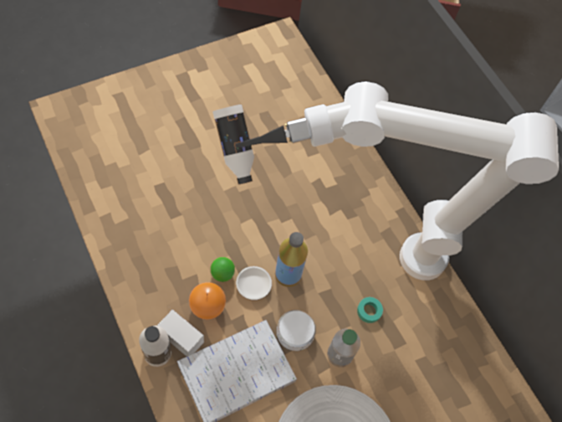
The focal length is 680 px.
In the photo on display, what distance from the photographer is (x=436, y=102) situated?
1487 mm

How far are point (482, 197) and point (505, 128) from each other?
0.159 meters

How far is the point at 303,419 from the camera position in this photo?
1.416m

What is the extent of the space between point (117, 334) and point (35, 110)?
74.4cm

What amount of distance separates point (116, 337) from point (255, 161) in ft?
2.545

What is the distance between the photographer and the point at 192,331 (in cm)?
144.2

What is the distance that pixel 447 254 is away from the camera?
1.478 m

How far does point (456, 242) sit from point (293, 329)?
0.393 meters

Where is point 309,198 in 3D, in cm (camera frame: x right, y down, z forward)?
(6.9, -3.2, 167.5)

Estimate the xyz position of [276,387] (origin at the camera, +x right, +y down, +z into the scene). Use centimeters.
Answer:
(-1.0, 37.0, 142.7)

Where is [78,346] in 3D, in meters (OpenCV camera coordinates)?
(-0.620, 0.413, 2.064)

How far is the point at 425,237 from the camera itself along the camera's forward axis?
1.447 meters

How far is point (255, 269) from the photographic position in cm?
156.0

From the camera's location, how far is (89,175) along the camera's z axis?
1.656 metres

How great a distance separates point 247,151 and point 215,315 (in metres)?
0.389

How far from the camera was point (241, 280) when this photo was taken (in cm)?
155.0

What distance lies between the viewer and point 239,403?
1.405 meters

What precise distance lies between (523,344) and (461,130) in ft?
1.953
